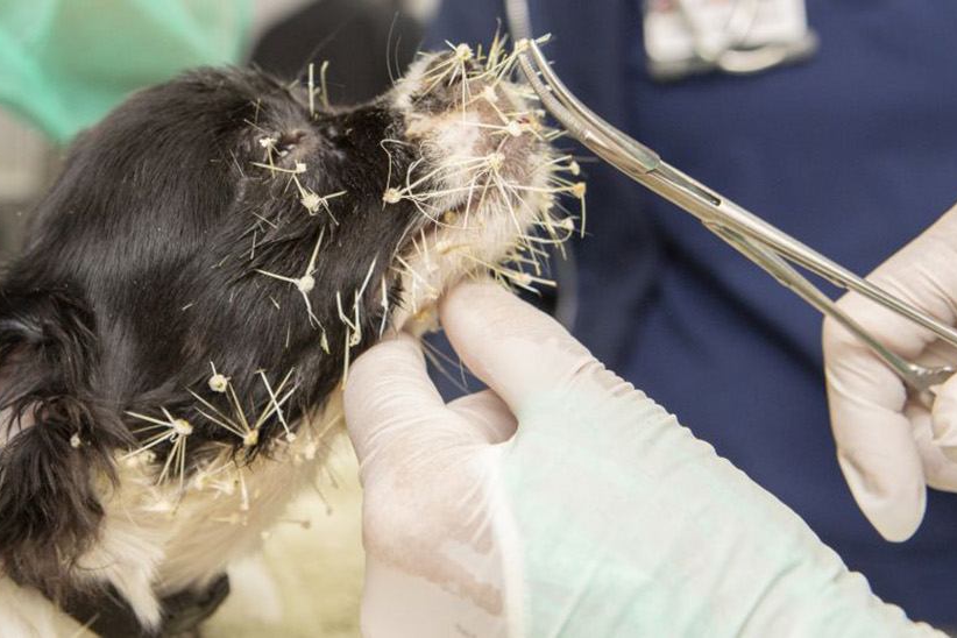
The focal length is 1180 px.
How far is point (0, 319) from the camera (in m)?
0.347
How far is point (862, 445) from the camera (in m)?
0.345
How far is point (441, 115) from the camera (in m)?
0.375
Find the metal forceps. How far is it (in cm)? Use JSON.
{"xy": [742, 226], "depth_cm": 31.0}
